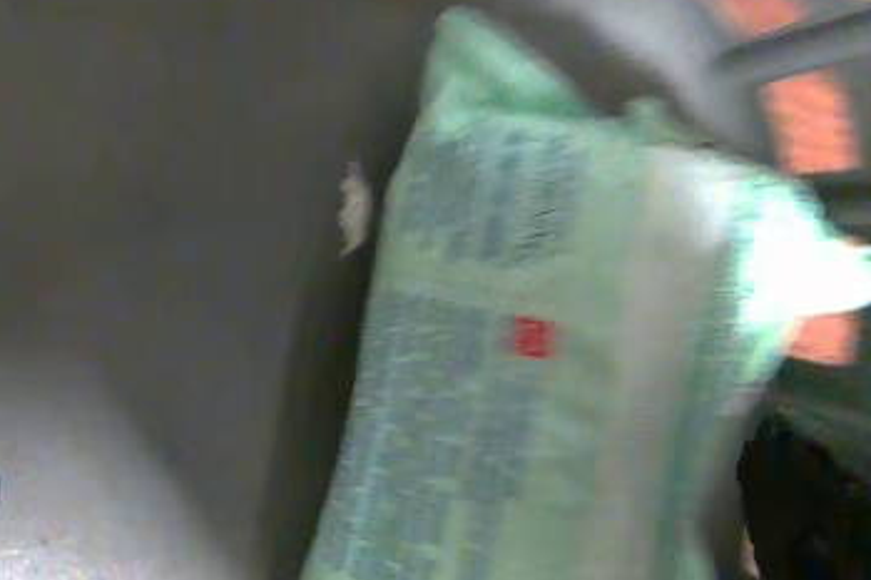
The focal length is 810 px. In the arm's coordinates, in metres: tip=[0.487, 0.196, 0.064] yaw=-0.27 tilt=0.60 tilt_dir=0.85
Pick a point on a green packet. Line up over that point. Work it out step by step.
Green packet: pixel (608, 260)
Going straight down, the gripper lands at: (288, 397)
Gap right in the image ≈ 0.038 m
Gap up in the image ≈ 0.024 m
Image right, in the arm's axes = (cos(yaw), sin(yaw)) = (cos(-0.27), sin(-0.27)) = (0.964, -0.267)
Image up, in the arm's axes = (-sin(yaw), cos(yaw)) = (0.267, 0.964)
Move = gap right * image right + gap up * image up = 0.038 * (0.964, -0.267) + 0.024 * (0.267, 0.964) = (0.043, 0.013) m
Target = tip + move = (0.487, 0.196) + (0.043, 0.013) = (0.530, 0.209) m
Distance to move = sqrt(0.043^2 + 0.013^2) = 0.045 m
Lined up before moving (within 0.02 m)? 0.045 >= 0.02, so no
